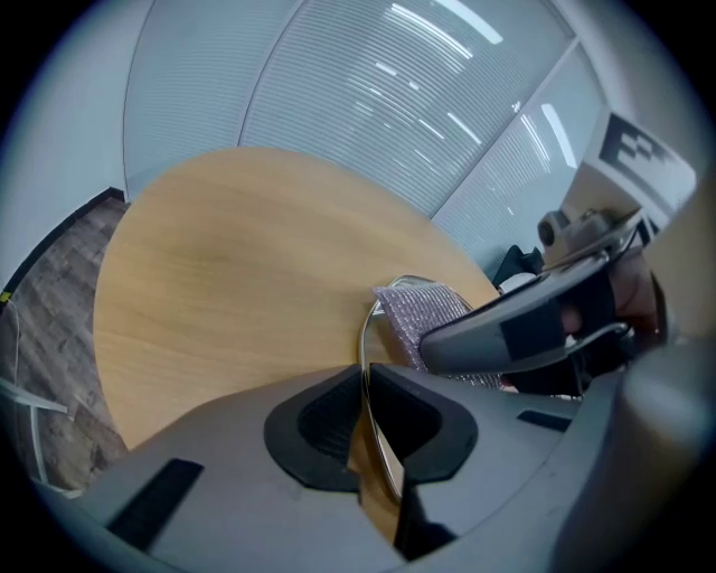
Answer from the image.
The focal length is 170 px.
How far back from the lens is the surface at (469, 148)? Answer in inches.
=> 22.0 inches
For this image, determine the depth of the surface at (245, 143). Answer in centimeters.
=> 55.4 centimeters
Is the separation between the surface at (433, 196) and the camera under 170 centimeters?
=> yes
